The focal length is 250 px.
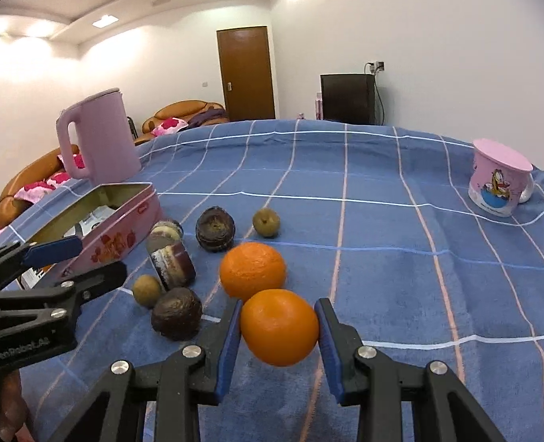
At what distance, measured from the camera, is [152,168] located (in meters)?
0.492

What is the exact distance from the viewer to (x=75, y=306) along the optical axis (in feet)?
0.285

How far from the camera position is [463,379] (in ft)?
0.281

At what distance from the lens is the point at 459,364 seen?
9.6 cm

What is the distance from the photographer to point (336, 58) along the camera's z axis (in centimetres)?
184.0

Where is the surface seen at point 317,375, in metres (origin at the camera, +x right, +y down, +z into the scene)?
(0.025, 0.086, 0.116)

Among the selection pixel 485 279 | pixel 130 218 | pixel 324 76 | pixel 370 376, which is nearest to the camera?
pixel 370 376

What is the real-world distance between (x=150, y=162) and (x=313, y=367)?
1.853 ft

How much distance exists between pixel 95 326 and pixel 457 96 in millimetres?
1400

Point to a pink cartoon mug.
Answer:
[499,184]

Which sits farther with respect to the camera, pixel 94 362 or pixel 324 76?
pixel 324 76

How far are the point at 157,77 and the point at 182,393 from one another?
4.655 m

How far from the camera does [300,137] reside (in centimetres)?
41.2

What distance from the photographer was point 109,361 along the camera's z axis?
0.123 metres

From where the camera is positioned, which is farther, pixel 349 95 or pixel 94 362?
pixel 349 95

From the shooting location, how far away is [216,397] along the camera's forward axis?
0.058 m

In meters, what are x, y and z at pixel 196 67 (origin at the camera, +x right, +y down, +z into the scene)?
(-1.307, -2.696, 3.508)

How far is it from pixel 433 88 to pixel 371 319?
4.478 ft
